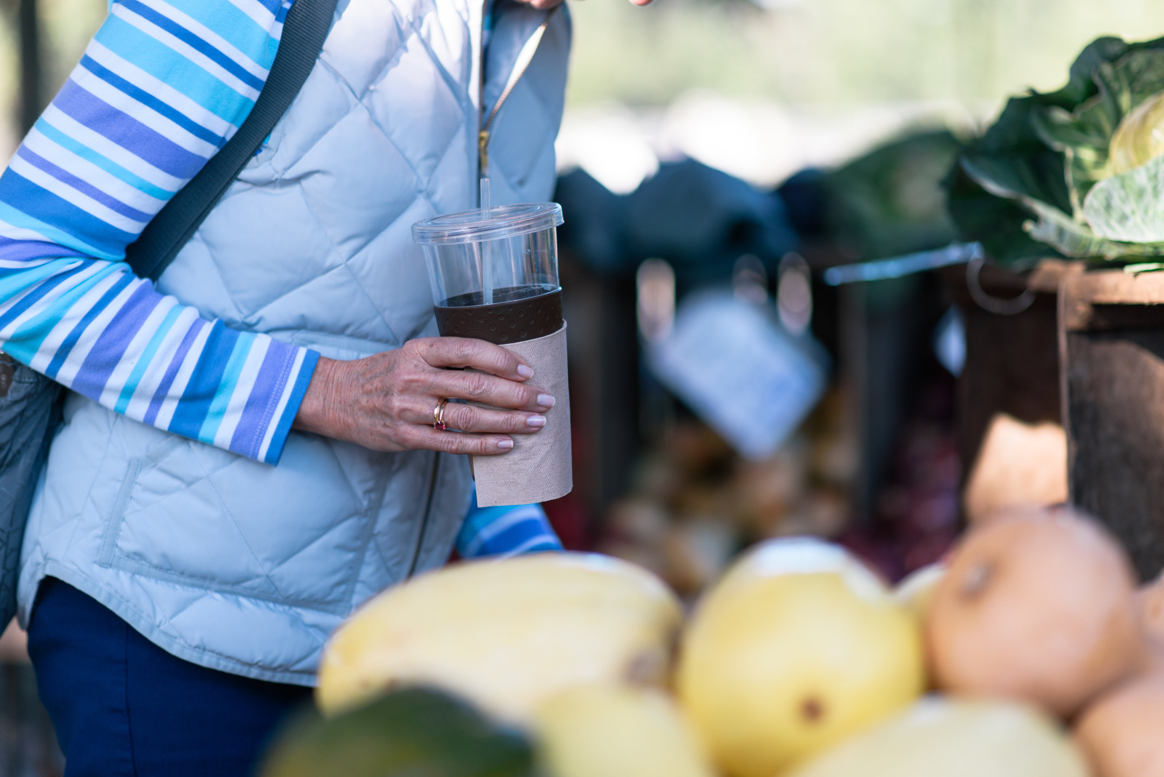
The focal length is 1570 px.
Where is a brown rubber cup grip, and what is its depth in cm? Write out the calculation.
Location: (502, 316)
Opposite edges: (436, 320), (561, 313)
Size in the image = √((561 − 436)² + (320 − 313)²) = 125 px
Real size ≈ 8.2 cm
Distance from the camera = focal length × real size ÷ size in the image = 1570 × 8.2 ÷ 125 = 103.0 cm
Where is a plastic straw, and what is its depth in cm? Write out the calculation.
Location: (485, 249)
Opposite edges: (483, 178), (488, 304)
Size in the image = √((488 − 483)² + (304 − 178)²) = 126 px
Real size ≈ 8.4 cm
Distance from the camera = focal length × real size ÷ size in the image = 1570 × 8.4 ÷ 126 = 104.7 cm
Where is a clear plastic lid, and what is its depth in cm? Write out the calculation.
Location: (488, 226)
Opposite edges: (412, 235), (561, 213)
Size in the image = √((561 − 412)² + (235 − 213)²) = 151 px
Real size ≈ 10.1 cm
Distance from the camera = focal length × real size ÷ size in the image = 1570 × 10.1 ÷ 151 = 105.0 cm
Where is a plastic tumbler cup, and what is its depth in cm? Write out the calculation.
Location: (510, 318)
Opposite edges: (484, 199), (540, 499)
Size in the image = √((540 − 484)² + (499 − 199)²) = 305 px
Real size ≈ 20.6 cm
Distance from the camera = focal length × real size ÷ size in the image = 1570 × 20.6 ÷ 305 = 106.0 cm
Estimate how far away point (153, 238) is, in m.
1.097
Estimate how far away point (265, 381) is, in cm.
107.7
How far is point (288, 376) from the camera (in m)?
1.080
